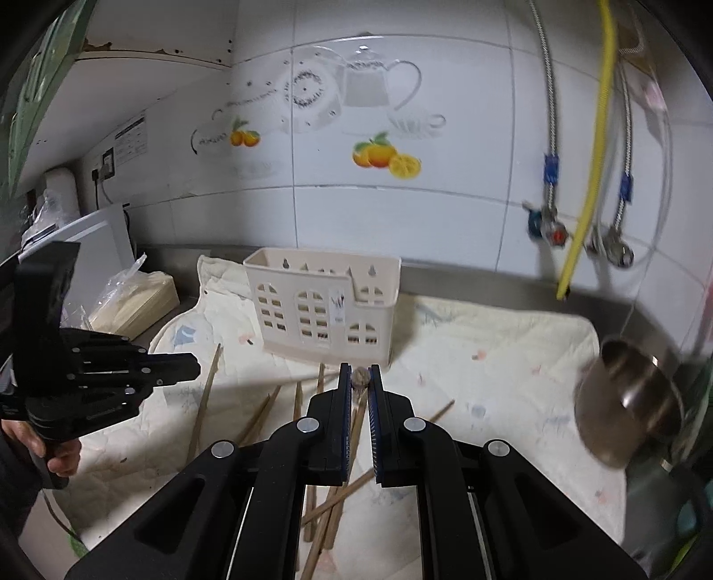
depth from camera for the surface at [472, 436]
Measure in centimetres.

It's roughly 26.8 cm from the lens.

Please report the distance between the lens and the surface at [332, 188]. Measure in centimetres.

Roughly 39.7 cm.

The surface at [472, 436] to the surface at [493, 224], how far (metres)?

Estimated: 0.292 m.

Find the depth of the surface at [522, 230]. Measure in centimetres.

Somewhere near 34.7 cm.

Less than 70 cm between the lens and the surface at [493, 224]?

yes

